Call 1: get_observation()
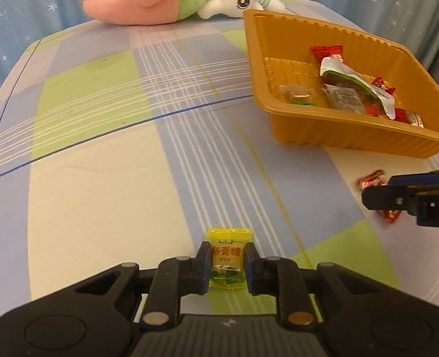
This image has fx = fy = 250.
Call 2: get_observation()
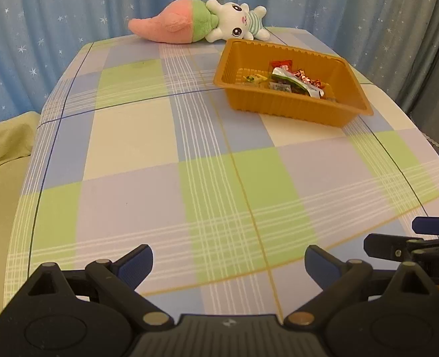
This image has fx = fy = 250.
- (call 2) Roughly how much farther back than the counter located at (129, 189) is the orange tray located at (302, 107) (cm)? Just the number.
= 6.3
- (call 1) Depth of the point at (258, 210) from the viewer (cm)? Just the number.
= 19.4
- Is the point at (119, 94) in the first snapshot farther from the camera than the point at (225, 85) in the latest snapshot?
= no
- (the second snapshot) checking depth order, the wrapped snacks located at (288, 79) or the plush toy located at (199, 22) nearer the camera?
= wrapped snacks
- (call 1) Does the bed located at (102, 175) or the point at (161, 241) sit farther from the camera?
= bed located at (102, 175)
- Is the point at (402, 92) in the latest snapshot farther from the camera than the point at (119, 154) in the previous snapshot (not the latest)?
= yes
